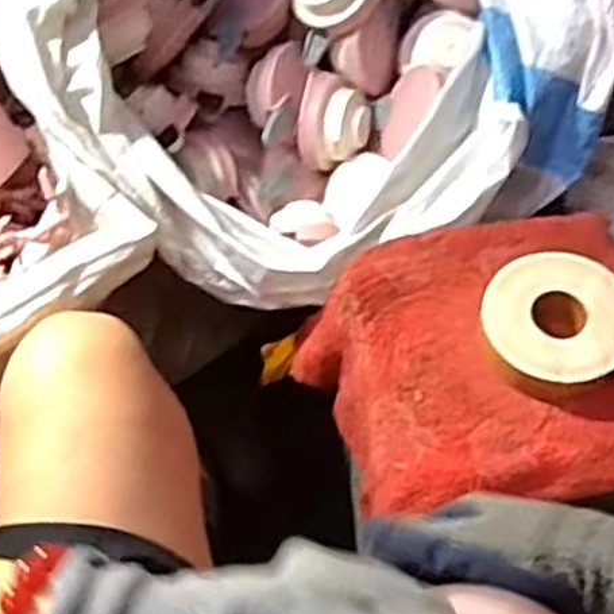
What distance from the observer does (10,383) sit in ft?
1.788

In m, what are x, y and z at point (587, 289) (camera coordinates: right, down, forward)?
(0.191, -0.011, 0.598)

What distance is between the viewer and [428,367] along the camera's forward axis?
0.612 metres

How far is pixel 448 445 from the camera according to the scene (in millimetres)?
581

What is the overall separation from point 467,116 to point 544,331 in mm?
245

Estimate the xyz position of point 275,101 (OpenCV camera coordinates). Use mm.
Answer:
(-29, -182, 777)

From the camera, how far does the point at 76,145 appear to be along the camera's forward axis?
0.691m

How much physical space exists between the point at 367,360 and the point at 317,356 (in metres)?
0.094

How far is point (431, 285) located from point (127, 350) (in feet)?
0.762

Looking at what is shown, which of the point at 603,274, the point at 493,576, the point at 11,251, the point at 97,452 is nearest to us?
the point at 493,576

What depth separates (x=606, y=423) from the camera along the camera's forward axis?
58.5cm

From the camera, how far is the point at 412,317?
629mm

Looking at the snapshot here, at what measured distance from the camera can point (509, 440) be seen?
58.2 cm

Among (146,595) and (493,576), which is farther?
(493,576)

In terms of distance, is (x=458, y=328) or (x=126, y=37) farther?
(x=126, y=37)

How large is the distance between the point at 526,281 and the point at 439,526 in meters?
0.226

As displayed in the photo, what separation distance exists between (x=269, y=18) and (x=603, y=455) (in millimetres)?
485

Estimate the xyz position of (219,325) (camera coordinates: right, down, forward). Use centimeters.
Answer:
(-11.0, 2.5, 105.7)

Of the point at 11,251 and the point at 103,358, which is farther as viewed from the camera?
the point at 11,251

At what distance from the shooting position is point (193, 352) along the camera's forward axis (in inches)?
40.93

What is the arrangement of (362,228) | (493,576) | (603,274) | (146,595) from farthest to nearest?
(362,228), (603,274), (493,576), (146,595)

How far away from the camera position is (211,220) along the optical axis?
0.672 m

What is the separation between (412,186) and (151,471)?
32.0 cm
